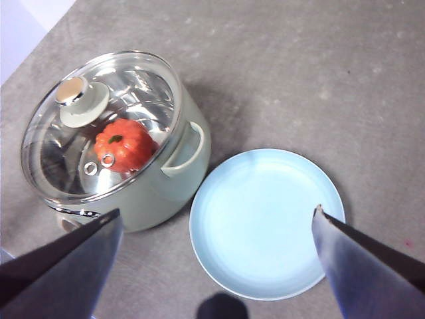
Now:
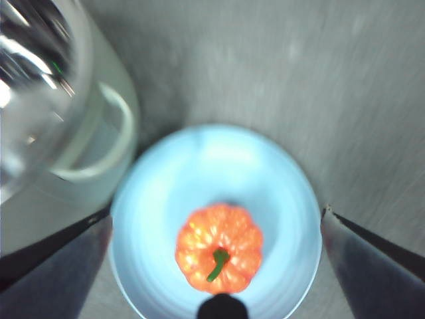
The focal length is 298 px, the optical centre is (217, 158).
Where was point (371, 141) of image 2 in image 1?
[391, 155]
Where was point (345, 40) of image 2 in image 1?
[367, 82]
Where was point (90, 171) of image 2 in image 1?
[179, 166]
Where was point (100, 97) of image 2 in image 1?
[187, 126]
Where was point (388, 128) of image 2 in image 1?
[405, 144]
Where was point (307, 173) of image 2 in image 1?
[337, 180]
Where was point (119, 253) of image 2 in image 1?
[196, 235]
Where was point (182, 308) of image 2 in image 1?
[239, 277]
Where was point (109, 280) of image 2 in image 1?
[188, 256]
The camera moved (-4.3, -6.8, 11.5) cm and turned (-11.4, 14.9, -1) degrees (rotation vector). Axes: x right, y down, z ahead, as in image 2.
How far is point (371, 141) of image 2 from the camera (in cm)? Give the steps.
Match in image 1: (391, 155)
Lens distortion: small
Without the rotation = (391, 155) rotated by (11.4, -14.9, 1) degrees = (302, 100)
Parallax in x = 302 - 371 = -69 px
Pixels from centre = 302 - 217 = 85 px
Depth = (focal length * move right - pixels from centre * move ahead) / parallax = (298 * (-4.3) - 85 * 11.5) / (-69) = (-1281.4 - 977.5) / (-69) = -2258.9 / (-69) = 32.7 cm
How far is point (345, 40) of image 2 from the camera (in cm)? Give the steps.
Match in image 1: (367, 82)
Lens distortion: small
Without the rotation = (367, 82) rotated by (11.4, -14.9, 1) degrees = (288, 27)
Parallax in x = 288 - 345 = -57 px
Pixels from centre = 288 - 217 = 71 px
Depth = (focal length * move right - pixels from centre * move ahead) / parallax = (298 * (-4.3) - 71 * 11.5) / (-57) = (-1281.4 - 816.5) / (-57) = -2097.9 / (-57) = 36.8 cm
